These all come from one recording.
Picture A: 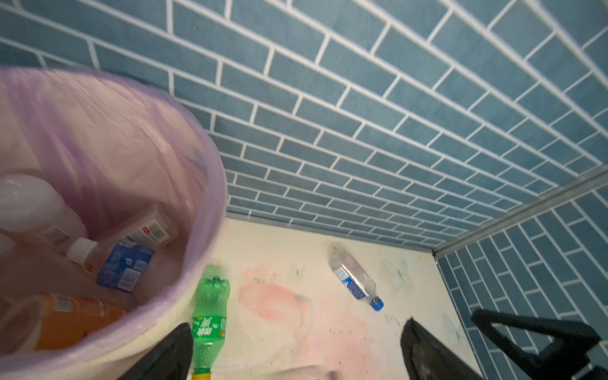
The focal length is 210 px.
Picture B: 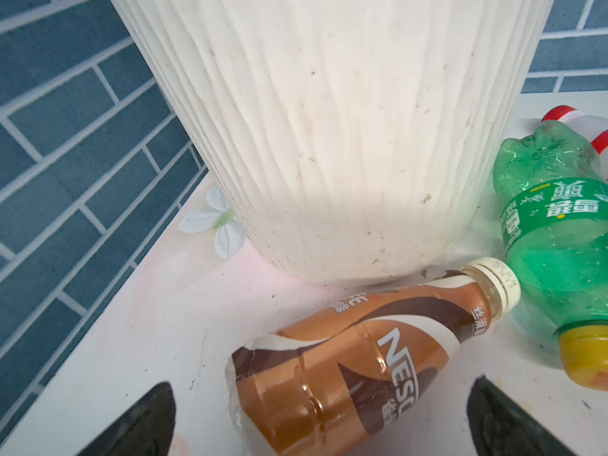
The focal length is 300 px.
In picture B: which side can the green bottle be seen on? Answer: right
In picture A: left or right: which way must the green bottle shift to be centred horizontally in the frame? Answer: right
